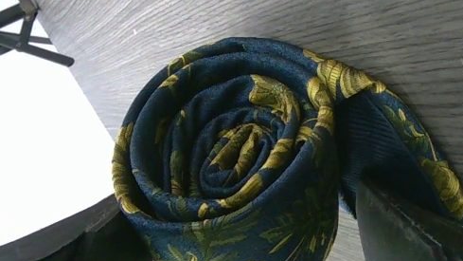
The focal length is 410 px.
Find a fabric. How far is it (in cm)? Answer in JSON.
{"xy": [260, 125], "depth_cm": 13.4}
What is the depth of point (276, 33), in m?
0.15
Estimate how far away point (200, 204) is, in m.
0.11
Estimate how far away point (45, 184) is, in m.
0.54
